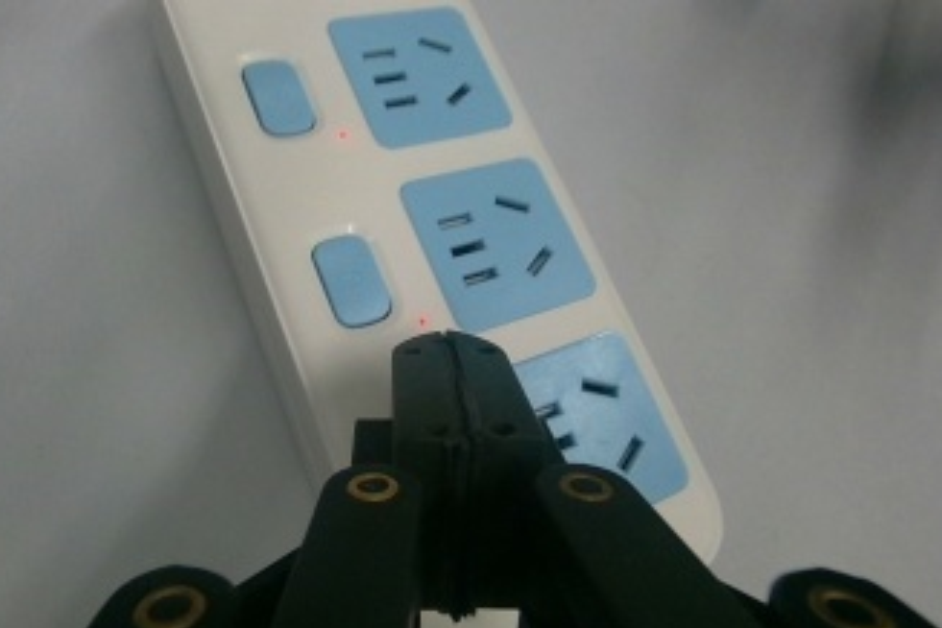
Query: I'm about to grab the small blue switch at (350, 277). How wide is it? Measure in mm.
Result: 11 mm
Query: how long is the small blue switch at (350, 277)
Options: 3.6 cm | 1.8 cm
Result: 1.8 cm
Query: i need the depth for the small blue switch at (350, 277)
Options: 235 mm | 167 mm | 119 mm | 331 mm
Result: 119 mm
